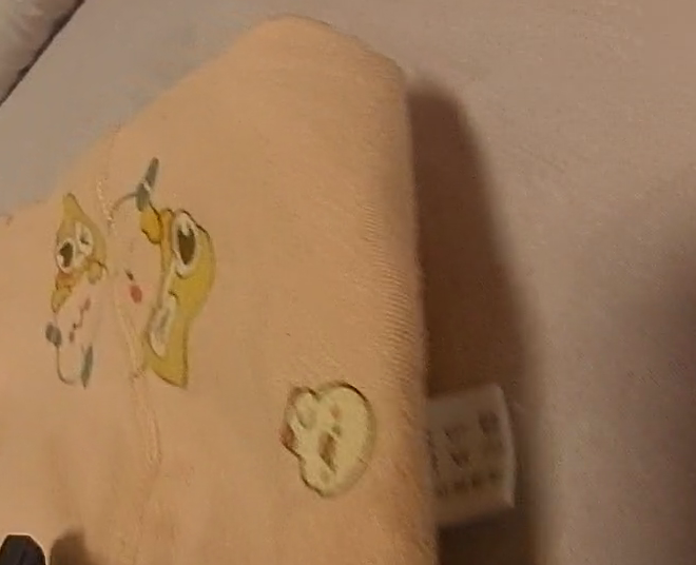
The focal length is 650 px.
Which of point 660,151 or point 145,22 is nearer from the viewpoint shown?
point 660,151

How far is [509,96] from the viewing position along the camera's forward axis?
111 mm

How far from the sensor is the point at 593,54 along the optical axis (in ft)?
0.336

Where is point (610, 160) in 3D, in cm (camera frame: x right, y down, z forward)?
(4.1, -1.9, 9.4)

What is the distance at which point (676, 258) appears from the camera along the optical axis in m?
0.082

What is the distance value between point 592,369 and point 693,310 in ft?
0.055

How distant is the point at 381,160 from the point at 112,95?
175 mm

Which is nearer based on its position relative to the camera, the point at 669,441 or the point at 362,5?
the point at 669,441

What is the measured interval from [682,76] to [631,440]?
55 mm

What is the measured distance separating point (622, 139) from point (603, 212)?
0.013 meters

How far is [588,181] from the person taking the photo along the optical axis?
9.5cm

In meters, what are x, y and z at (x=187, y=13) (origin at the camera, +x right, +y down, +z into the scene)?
(-0.053, -0.100, 0.221)

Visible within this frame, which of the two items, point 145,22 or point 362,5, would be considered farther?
point 145,22

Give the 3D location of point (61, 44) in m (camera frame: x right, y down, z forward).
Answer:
(-0.154, -0.143, 0.333)

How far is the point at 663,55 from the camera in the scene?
0.093m

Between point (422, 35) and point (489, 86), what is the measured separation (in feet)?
0.084

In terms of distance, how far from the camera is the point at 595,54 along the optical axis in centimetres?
10.2

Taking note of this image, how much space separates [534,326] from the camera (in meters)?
0.094

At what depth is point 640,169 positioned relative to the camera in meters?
0.090

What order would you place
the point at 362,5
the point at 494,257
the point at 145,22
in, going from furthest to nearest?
the point at 145,22, the point at 362,5, the point at 494,257

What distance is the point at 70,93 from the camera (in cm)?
28.1

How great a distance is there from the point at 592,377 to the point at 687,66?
0.051 metres

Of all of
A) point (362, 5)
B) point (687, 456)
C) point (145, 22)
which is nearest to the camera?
point (687, 456)
